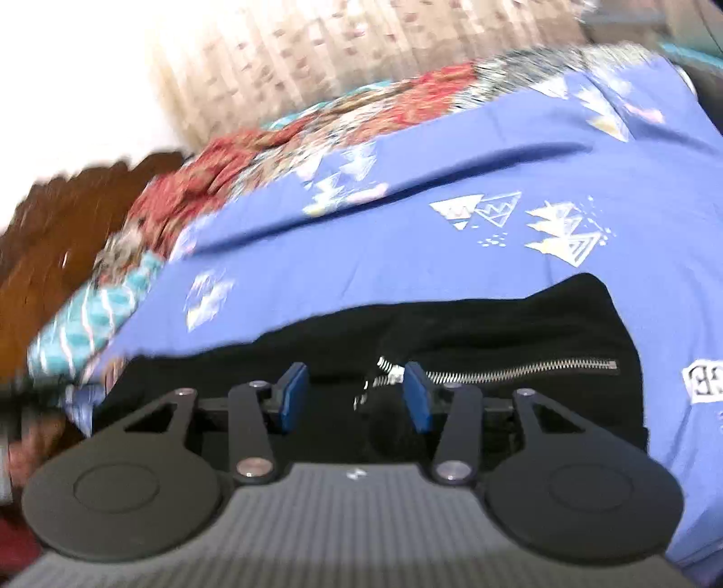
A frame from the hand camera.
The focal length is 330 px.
**Question:** how much further back is the spot at pixel (190, 149) compared to the spot at pixel (615, 277)
(in m) Answer in JSON.
**Answer:** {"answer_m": 1.363}

**Question:** What's the straight distance from the spot at pixel (190, 149) over to the spot at pixel (429, 251) in m? Answer in JSON.
**Answer:** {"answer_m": 1.718}

**Question:** whether the spot at pixel (429, 251) is farther from the viewer than the spot at pixel (210, 270)
Answer in JSON.
**Answer:** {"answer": false}

**Question:** What's the depth of the spot at pixel (87, 176) in this frame in m? Answer in JSON.
**Answer:** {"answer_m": 1.067}

**Question:** Give me the range from the camera to the spot at pixel (214, 40). (in m) Answer in JSON.
**Answer:** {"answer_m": 1.218}

**Question:** From the camera, how far is the spot at pixel (166, 170) in m? Answer in JSON.
**Answer:** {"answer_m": 1.357}

**Question:** What's the as-the-crow-flies distance from the spot at pixel (87, 176) to the spot at pixel (214, 40) in m? Answer in JSON.
**Answer:** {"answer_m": 0.889}

